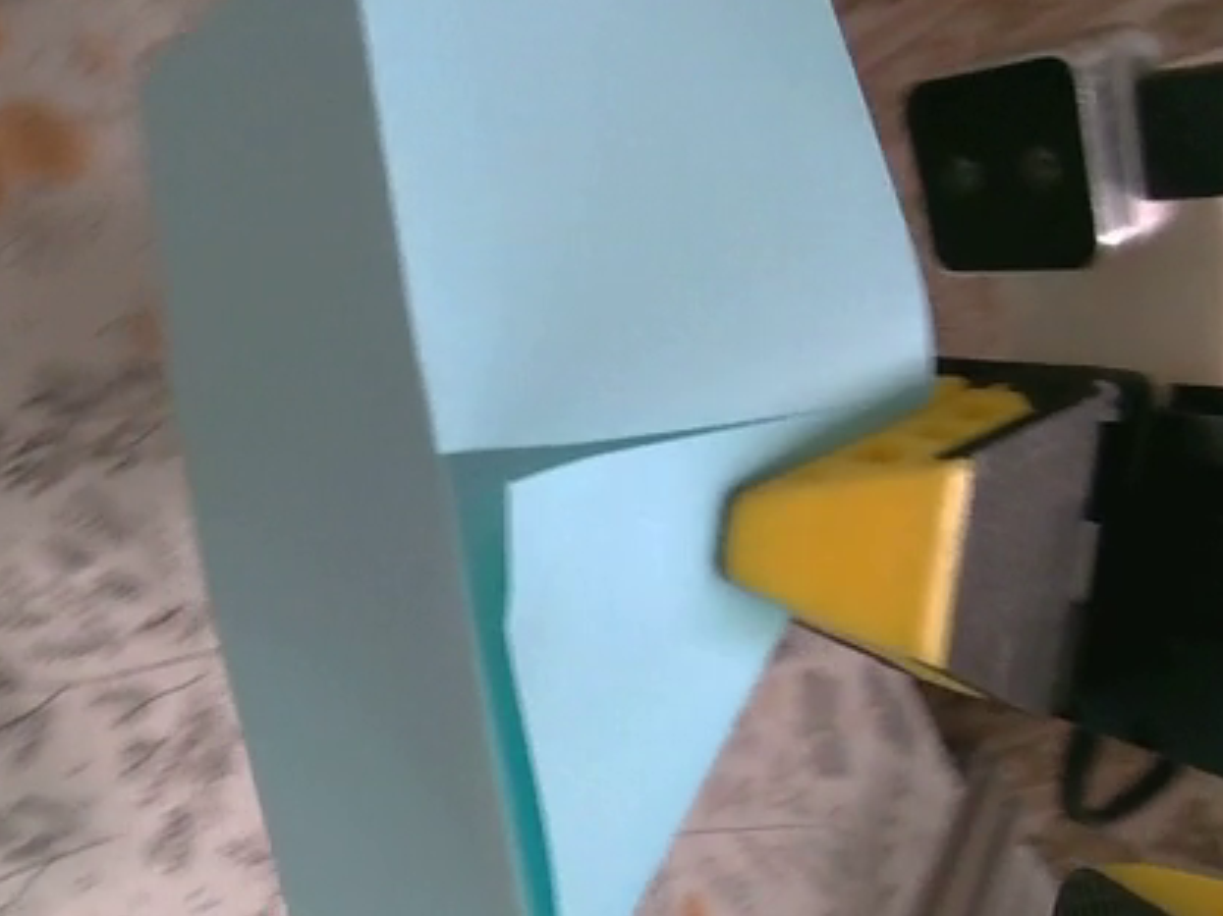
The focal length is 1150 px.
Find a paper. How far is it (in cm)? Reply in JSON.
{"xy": [493, 269], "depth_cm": 17.9}
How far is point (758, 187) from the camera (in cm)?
19.8
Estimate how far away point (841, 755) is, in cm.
59.5
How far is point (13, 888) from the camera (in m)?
0.26
